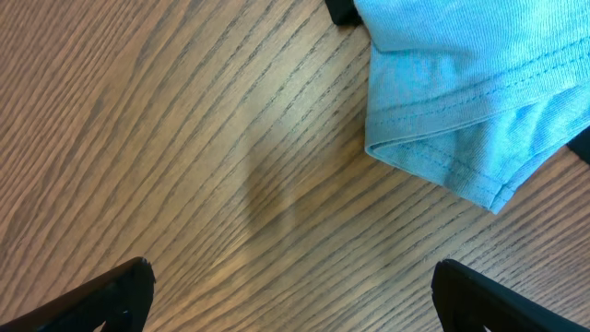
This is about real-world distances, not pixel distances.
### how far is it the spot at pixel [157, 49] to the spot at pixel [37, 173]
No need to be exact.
About 12 centimetres apart.

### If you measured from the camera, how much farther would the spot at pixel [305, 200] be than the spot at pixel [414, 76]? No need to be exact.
That's about 3 centimetres.

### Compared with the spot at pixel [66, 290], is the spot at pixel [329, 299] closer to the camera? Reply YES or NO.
YES

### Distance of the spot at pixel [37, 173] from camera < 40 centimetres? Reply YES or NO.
YES

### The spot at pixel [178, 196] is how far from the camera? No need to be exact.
Roughly 18 centimetres.

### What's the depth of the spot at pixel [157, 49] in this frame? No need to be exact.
Roughly 16 centimetres.

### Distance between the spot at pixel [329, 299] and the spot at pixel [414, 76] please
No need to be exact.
Just about 13 centimetres.

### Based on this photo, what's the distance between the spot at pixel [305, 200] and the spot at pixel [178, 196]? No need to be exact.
It comes to 8 centimetres.

